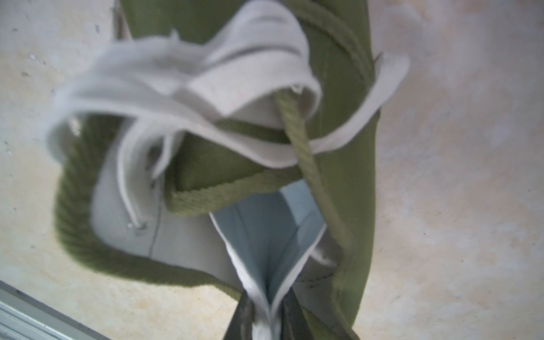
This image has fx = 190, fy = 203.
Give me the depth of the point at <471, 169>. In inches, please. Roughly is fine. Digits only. 5
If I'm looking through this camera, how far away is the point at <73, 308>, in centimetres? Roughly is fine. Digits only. 22
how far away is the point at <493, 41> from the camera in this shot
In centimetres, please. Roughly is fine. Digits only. 11
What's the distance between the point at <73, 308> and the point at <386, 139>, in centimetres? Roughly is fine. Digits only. 36
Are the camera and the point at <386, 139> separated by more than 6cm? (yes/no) Yes
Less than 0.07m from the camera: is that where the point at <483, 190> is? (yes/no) No
